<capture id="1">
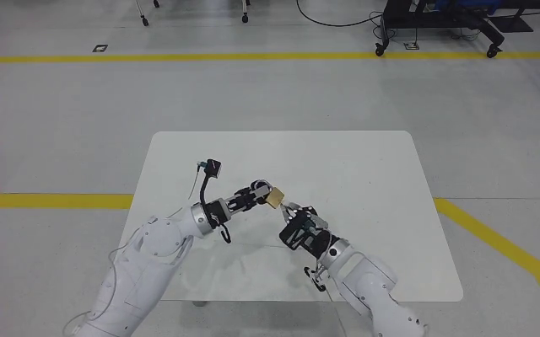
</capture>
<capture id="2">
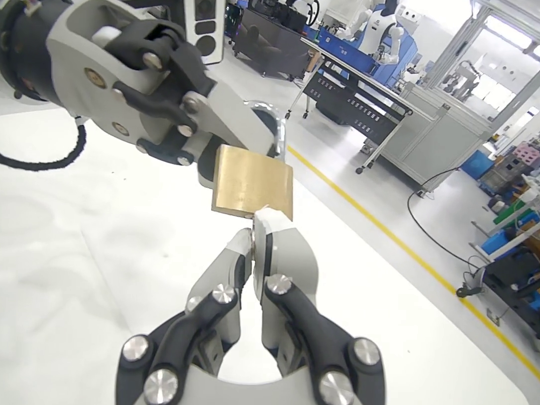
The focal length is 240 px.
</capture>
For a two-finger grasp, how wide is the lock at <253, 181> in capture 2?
~0.045 m
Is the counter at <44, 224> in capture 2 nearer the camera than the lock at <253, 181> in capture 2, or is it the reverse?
the lock
